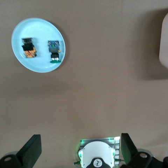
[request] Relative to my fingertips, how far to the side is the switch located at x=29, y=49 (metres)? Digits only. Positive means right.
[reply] -0.201
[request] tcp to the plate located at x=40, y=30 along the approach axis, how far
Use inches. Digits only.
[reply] 12.7
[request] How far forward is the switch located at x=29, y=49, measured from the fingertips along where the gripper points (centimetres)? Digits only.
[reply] 31.8
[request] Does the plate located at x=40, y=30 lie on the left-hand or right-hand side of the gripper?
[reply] left
